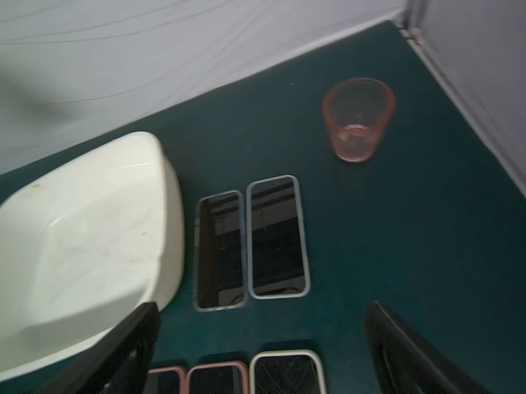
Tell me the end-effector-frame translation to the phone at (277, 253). Right: 1.1 in / down: 4.2 in / forward: 6.3 in.
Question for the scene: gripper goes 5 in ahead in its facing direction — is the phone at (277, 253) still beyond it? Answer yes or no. Yes.
